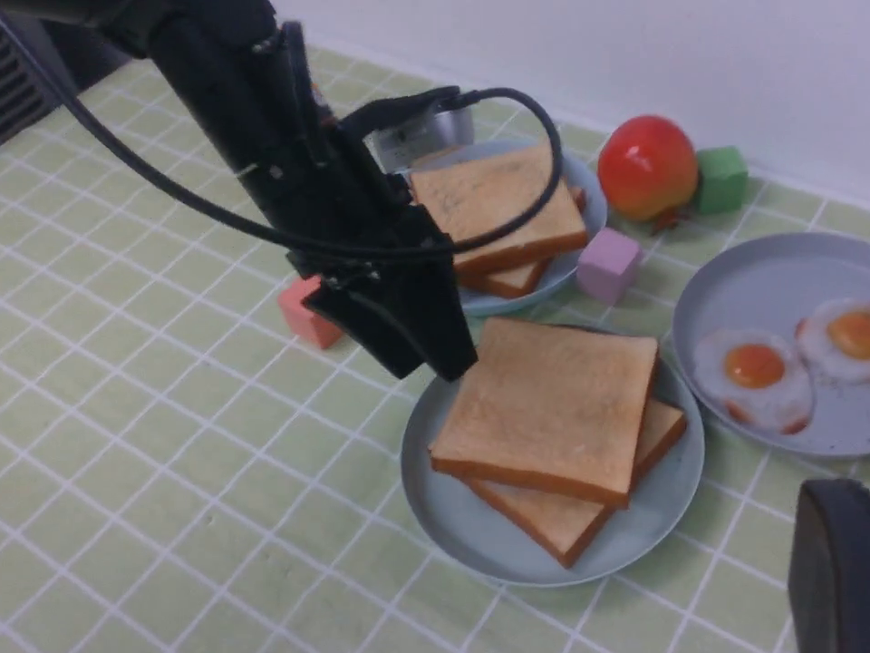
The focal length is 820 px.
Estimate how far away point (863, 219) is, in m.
0.64
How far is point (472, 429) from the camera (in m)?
0.49
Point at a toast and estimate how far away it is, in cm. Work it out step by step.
Location: (542, 424)
Opposite edges: (459, 390), (640, 424)
Span in pixels = sqrt((640 - 459)^2 + (424 - 390)^2) = 184 px
Real span: about 11.3 cm
Depth = focal length * real span / span in pixels = 820 * 11.3 / 184 = 50.4 cm
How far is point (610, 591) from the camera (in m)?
0.47
